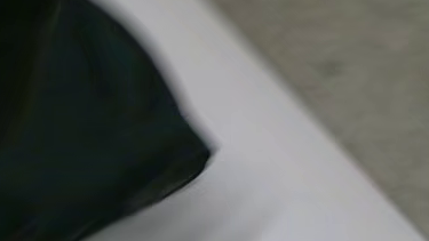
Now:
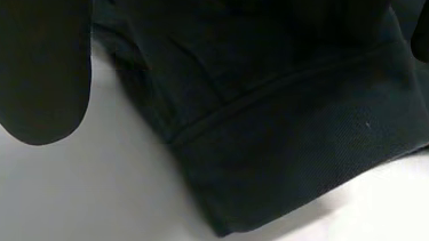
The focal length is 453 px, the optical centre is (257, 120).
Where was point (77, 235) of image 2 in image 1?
out of view
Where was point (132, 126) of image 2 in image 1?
out of view
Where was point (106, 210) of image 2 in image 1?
out of view
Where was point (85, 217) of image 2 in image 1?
out of view
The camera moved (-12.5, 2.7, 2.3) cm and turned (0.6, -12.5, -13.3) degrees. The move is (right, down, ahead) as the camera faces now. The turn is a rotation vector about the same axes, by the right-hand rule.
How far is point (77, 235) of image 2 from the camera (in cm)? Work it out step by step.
In image 1: out of view, so can't triangulate
Depth by eye: about 16.1 cm
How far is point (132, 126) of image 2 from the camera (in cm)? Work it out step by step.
In image 1: out of view, so can't triangulate
Depth by eye: about 20.0 cm
